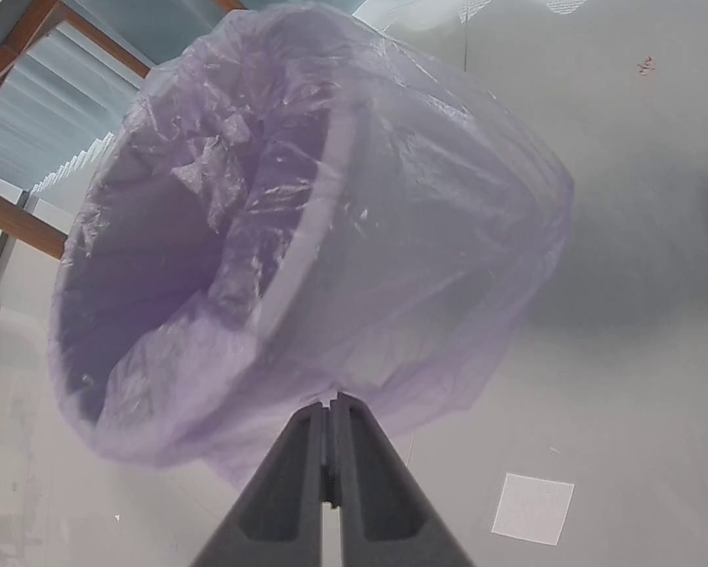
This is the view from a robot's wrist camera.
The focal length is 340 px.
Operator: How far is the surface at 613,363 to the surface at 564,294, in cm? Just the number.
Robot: 6.8
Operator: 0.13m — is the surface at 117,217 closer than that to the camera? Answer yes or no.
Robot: no
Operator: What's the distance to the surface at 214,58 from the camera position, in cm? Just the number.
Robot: 15.3
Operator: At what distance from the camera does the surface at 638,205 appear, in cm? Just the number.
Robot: 23.9
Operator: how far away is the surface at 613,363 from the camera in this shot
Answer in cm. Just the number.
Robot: 22.6
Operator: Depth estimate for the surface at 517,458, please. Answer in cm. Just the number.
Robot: 24.3
